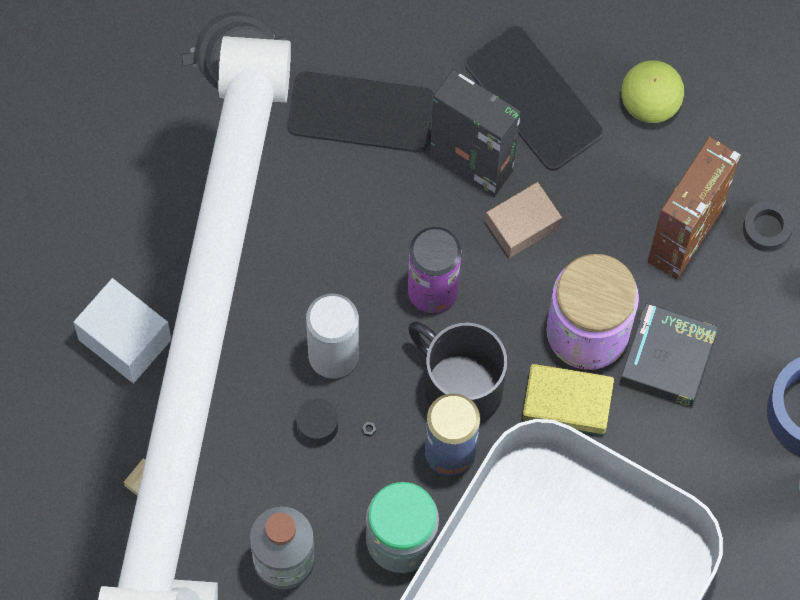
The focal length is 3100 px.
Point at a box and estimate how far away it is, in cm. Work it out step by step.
Position in the image: (668, 355)
Edges: (655, 395), (681, 315)
Apparent span = √((681 − 655)² + (395 − 315)²) = 84 px
Real span ≈ 8.9 cm
Distance from the camera = focal length × real span ÷ apparent span = 3100 × 8.9 ÷ 84 = 328.5 cm
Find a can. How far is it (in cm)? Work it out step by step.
Position in the image: (434, 269)
Edges: (409, 269), (459, 271)
Apparent span = √((459 − 409)² + (271 − 269)²) = 50 px
Real span ≈ 5.1 cm
Distance from the camera = focal length × real span ÷ apparent span = 3100 × 5.1 ÷ 50 = 316.2 cm
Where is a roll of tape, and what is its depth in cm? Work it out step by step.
Position in the image: (767, 241)
Edges: (760, 249), (775, 202)
Apparent span = √((775 − 760)² + (249 − 202)²) = 49 px
Real span ≈ 5.4 cm
Distance from the camera = focal length × real span ÷ apparent span = 3100 × 5.4 ÷ 49 = 341.6 cm
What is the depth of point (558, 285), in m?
3.154
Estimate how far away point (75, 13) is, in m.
3.389
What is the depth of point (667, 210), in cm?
315.0
